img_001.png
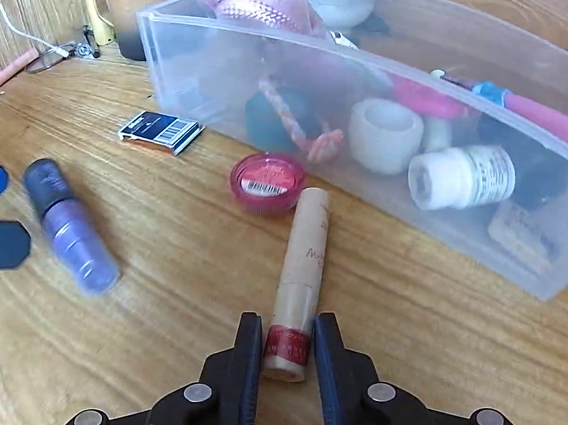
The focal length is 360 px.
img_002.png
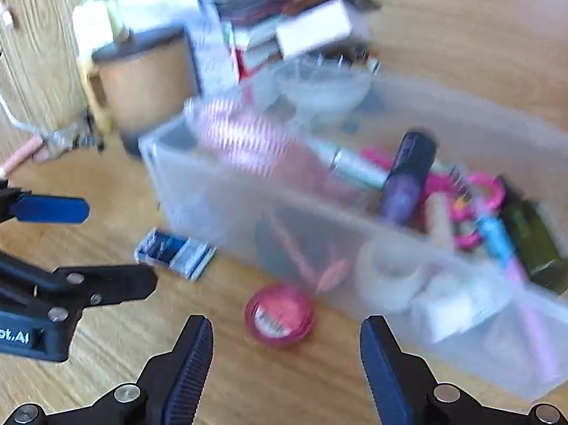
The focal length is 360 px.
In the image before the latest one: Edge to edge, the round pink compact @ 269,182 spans 1.4 in.
